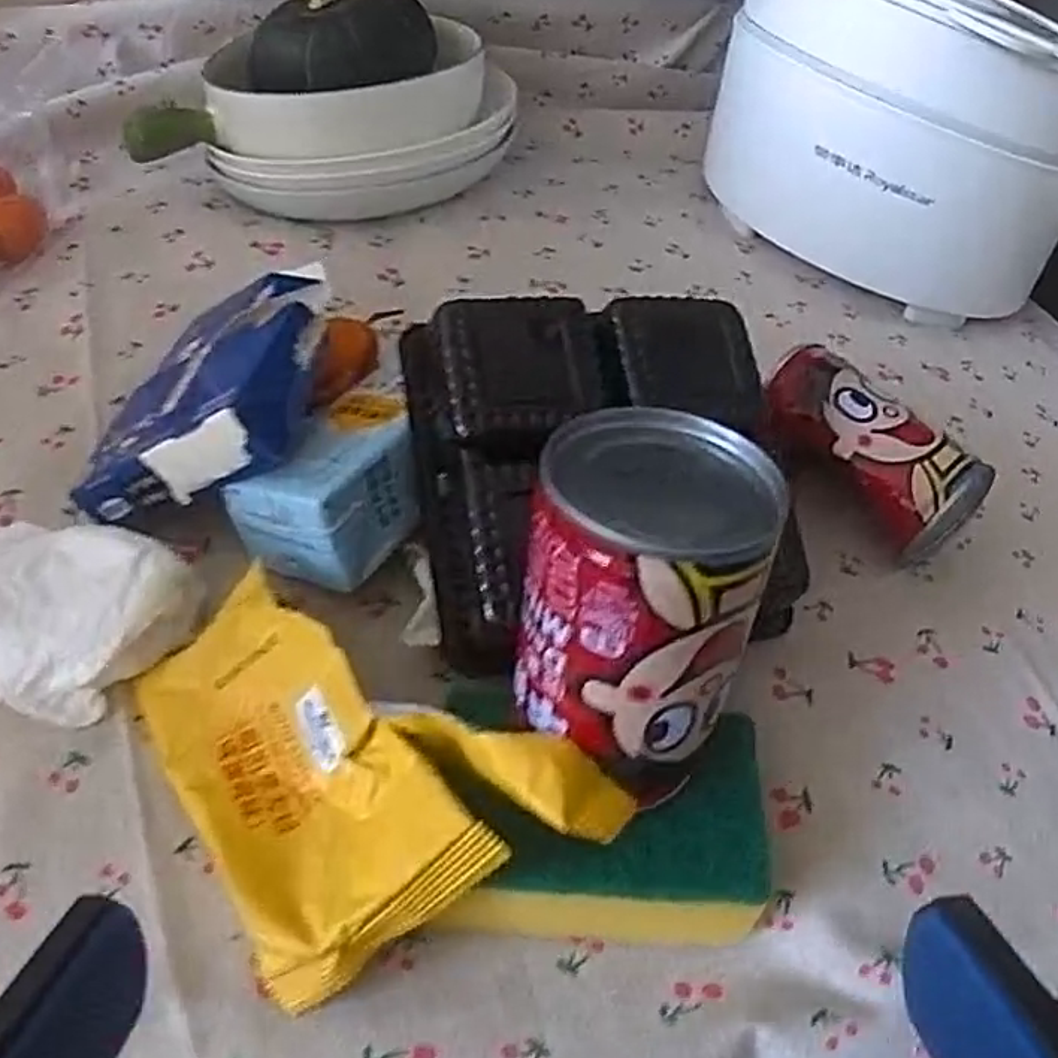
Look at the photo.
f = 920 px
- From this camera angle, which side of the white tissue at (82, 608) should you search to find the yellow snack wrapper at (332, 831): left or right?
= right
- Which side of the image is free of the white tissue, right or left?
= right
- Suppose a haze effect is added that grows stronger toward the bottom of the picture; which of the yellow snack wrapper or the white tissue looks hazier?
= the yellow snack wrapper
